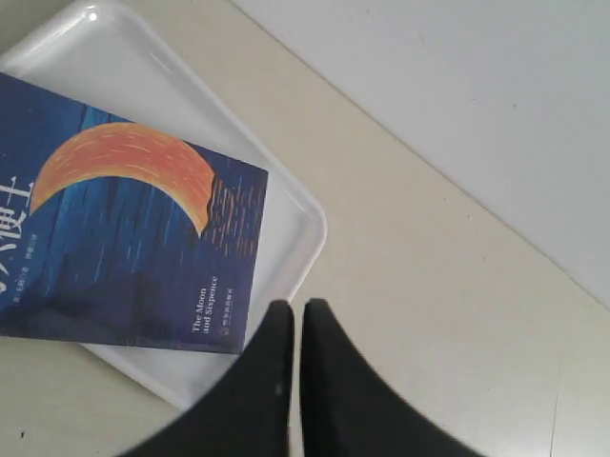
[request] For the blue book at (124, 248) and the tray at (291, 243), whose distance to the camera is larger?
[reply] the tray
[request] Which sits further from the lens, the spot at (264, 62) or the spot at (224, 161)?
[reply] the spot at (264, 62)
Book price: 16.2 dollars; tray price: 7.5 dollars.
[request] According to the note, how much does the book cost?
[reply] 16.2 dollars
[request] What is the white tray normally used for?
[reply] It is used for holding or carrying things.
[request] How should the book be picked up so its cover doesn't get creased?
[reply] Gently, by its edges
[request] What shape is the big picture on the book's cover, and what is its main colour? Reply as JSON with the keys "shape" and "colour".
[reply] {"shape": "crescent", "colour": "orange"}
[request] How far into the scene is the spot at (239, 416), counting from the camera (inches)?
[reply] 2.7 inches
